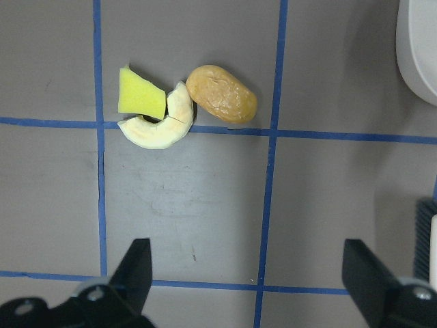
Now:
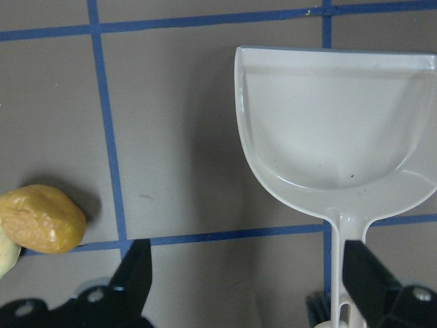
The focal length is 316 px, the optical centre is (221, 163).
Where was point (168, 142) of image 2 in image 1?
[328, 50]
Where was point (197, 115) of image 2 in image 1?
[357, 30]
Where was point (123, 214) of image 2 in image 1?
[279, 106]
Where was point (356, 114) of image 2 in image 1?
out of view
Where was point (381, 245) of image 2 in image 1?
out of view
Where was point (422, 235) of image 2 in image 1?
out of view
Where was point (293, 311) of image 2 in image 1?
[404, 210]
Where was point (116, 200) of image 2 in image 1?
[276, 93]
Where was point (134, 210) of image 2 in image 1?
[289, 104]
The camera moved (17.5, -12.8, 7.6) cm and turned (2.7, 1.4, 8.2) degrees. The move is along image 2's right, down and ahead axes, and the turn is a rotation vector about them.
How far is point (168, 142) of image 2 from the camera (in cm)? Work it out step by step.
Match in image 1: (328, 50)
Lens distortion: small
Corrected for the turn = (328, 50) rotated by (-2.7, -1.4, -8.2) degrees = (302, 54)
Shift in x = 302 - 168 = 134 px
Pixels from centre = 302 - 221 = 81 px
Depth = (focal length * move right - pixels from centre * move ahead) / shift = (316 * 17.5 - 81 * 7.6) / 134 = (5530 - 615.6) / 134 = 4914.4 / 134 = 36.7 cm
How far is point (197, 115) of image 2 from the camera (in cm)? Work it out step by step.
Match in image 1: (357, 30)
Lens distortion: small
Corrected for the turn = (357, 30) rotated by (-2.7, -1.4, -8.2) degrees = (327, 31)
Shift in x = 327 - 197 = 130 px
Pixels from centre = 327 - 221 = 106 px
Depth = (focal length * move right - pixels from centre * move ahead) / shift = (316 * 17.5 - 106 * 7.6) / 130 = (5530 - 805.6) / 130 = 4724.4 / 130 = 36.3 cm
